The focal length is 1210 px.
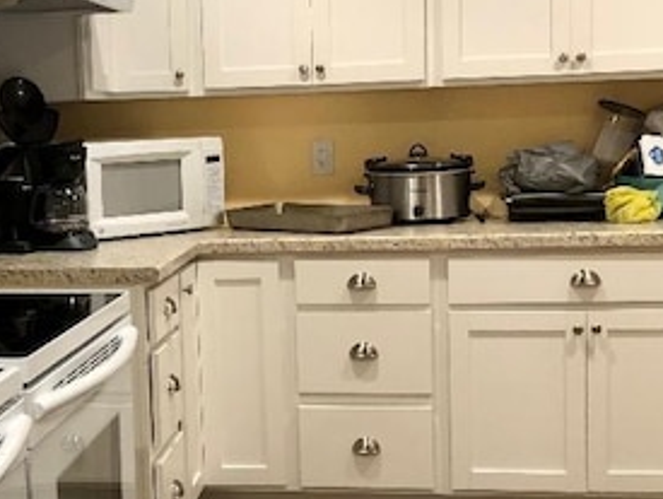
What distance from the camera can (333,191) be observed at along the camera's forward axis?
4091mm

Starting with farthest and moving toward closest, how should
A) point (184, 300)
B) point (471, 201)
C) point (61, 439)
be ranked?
point (471, 201)
point (184, 300)
point (61, 439)

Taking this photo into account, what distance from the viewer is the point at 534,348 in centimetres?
351

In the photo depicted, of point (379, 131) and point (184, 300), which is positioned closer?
point (184, 300)

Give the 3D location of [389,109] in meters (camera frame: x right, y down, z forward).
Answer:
(0.19, -0.46, 4.04)

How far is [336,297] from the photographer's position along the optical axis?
352 centimetres

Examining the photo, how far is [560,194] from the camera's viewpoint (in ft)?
12.1

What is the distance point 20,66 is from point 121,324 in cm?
152

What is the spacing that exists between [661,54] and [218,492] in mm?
1854

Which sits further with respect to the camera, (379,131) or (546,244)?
(379,131)

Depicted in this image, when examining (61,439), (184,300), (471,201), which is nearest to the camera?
(61,439)

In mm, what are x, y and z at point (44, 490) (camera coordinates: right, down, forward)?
(-448, 377, 1863)

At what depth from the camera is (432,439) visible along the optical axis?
357cm

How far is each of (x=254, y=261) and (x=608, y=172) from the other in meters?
1.20

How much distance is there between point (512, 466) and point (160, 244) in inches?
47.3

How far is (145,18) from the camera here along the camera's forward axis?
3762 mm

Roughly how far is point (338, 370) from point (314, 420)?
168mm

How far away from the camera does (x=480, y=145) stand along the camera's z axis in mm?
4031

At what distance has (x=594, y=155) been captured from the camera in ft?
12.9

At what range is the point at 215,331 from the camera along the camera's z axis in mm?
3541

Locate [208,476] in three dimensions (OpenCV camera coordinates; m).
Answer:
(-0.37, 0.67, 3.59)

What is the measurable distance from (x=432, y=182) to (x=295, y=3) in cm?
69

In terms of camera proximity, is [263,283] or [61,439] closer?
[61,439]
